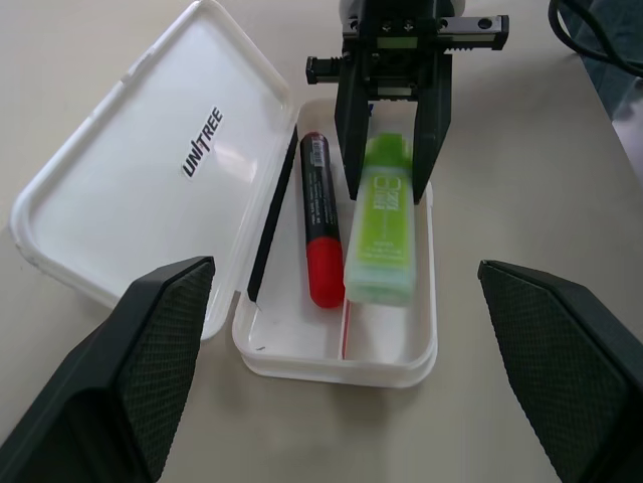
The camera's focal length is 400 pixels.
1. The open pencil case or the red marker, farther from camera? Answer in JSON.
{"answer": "red marker"}
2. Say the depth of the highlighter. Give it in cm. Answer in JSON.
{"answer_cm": 16.7}
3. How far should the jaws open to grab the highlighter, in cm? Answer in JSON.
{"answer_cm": 2.6}
